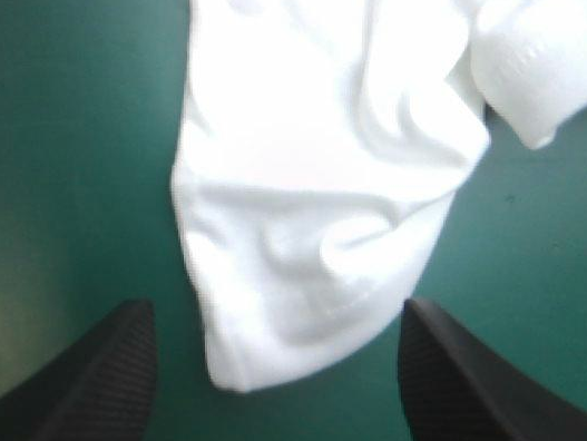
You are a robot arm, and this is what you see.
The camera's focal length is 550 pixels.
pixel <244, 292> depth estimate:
153 millimetres
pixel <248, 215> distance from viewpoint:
152 millimetres
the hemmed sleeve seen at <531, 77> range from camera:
138 millimetres
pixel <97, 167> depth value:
152 millimetres
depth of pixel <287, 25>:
153 millimetres
